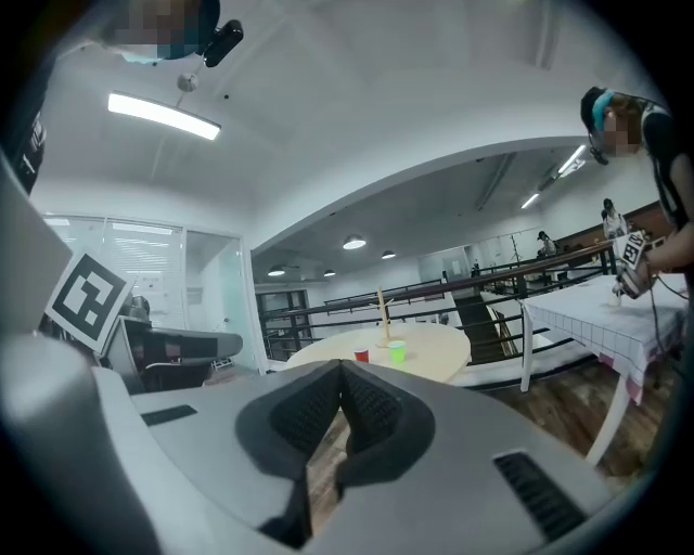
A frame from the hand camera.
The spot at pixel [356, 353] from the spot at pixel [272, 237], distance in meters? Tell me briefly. Roughly 2.05 metres.
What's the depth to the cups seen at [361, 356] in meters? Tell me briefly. Somewhere near 0.64 metres.
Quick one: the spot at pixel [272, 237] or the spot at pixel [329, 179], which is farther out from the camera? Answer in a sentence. The spot at pixel [272, 237], it's more distant.
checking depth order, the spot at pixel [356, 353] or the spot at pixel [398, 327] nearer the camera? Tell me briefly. The spot at pixel [356, 353], by the look of it.
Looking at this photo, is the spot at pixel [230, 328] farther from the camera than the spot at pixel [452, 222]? no
